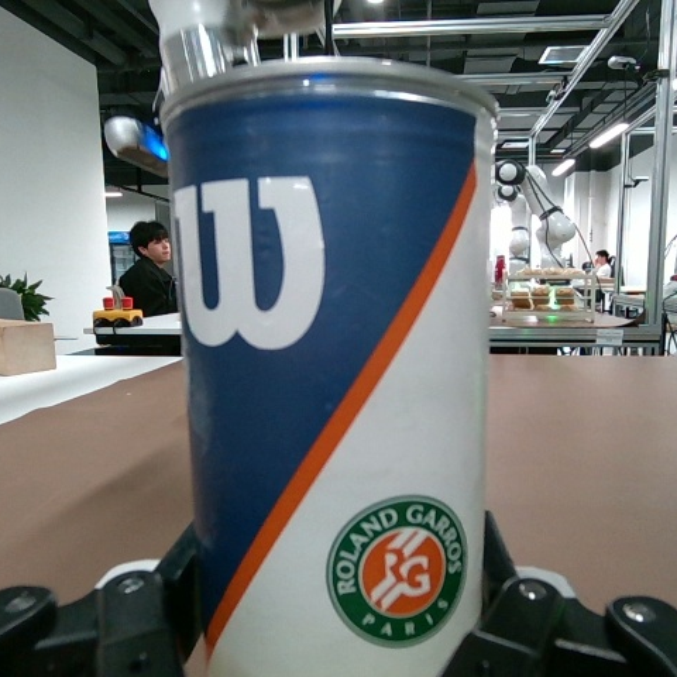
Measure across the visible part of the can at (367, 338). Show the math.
Real size ~ 6.1 cm
Edge pixels: (184, 338), (487, 338)
Size in the image = 487 - 184 = 303 px
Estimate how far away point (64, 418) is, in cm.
68.3
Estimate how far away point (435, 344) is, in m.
0.101
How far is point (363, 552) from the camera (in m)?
0.101
